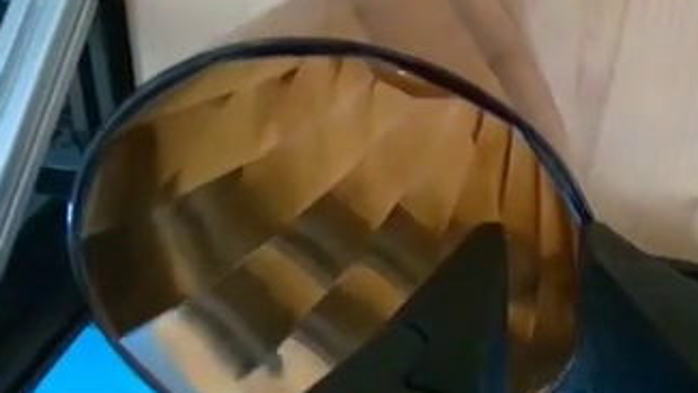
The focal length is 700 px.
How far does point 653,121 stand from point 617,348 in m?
0.198

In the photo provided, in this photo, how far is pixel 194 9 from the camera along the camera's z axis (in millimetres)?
282

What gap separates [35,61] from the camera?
25.1 centimetres

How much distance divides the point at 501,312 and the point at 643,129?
7.92 inches

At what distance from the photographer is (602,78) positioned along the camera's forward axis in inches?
9.82

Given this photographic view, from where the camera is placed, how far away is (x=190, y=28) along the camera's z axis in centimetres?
28.7

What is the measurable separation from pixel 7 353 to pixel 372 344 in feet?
0.689

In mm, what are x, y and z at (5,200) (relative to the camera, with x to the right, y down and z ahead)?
(-107, 0, 244)

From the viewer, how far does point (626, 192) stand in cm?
27.5

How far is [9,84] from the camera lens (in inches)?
9.74

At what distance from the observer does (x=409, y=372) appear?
6.3 centimetres

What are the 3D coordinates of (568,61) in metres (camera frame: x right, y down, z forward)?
(0.083, -0.051, 0.249)

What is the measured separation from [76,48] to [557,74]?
177 mm

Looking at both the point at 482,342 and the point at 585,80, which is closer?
the point at 482,342

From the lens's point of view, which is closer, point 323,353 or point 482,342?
point 482,342

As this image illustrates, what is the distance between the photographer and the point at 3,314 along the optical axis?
0.821 feet
